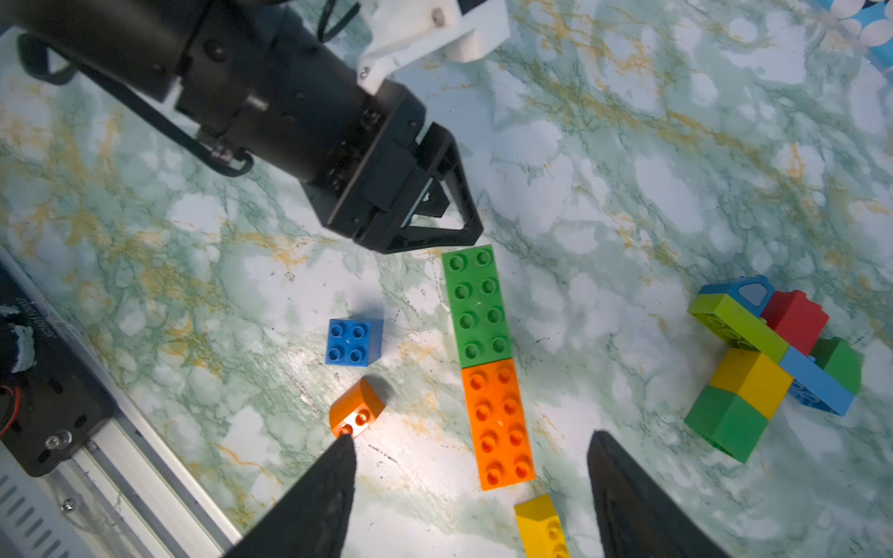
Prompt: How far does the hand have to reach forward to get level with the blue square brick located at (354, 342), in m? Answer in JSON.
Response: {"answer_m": 0.128}

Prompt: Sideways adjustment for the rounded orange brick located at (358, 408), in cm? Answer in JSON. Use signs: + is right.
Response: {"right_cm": -8.3}

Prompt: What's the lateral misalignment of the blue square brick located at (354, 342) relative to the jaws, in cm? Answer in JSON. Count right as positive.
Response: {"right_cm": -8.5}

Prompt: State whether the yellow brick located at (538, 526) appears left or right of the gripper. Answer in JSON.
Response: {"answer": "right"}

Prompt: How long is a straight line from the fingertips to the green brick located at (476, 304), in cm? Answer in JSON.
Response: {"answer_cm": 9.6}

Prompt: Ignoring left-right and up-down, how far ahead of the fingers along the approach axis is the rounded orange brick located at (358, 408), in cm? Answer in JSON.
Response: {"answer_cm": 10.8}

